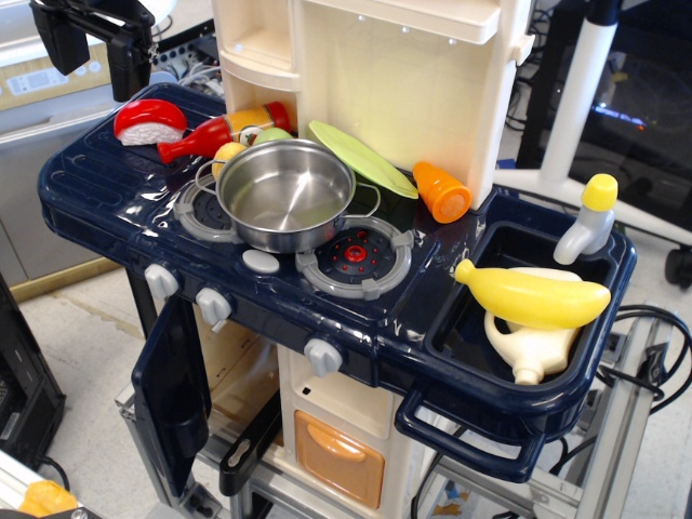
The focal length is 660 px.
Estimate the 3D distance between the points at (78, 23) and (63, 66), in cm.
4.3
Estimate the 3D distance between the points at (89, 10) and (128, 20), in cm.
2.7
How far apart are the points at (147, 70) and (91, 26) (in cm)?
4.4
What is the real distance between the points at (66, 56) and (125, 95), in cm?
5.8
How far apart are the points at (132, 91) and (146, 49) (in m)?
0.05
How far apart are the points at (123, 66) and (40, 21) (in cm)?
6.8
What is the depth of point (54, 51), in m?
0.45
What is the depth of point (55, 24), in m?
0.44
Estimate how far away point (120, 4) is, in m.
0.41
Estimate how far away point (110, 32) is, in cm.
42.4
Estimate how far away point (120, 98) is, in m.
0.45
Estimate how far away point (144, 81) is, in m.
0.46
